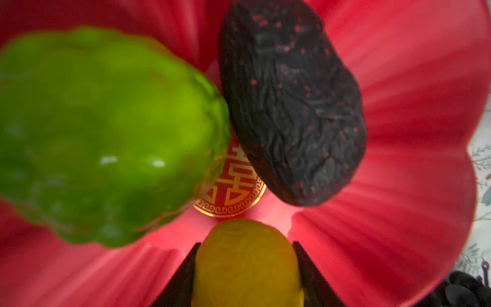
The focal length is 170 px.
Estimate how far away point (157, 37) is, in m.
0.085
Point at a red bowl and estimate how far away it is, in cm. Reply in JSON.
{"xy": [382, 240], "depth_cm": 11.0}
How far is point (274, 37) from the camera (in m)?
0.057
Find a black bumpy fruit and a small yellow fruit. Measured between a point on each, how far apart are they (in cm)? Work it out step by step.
Black bumpy fruit: pixel (292, 92), depth: about 5.9 cm
Small yellow fruit: pixel (246, 273), depth: about 6.6 cm
Difference in the image plane: about 6.4 cm
Depth difference = 6.6 - 5.9 = 0.7 cm
Distance = sqrt(difference in the image plane^2 + depth difference^2) = sqrt(6.4^2 + 0.7^2) = 6.4 cm
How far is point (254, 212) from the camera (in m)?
0.124
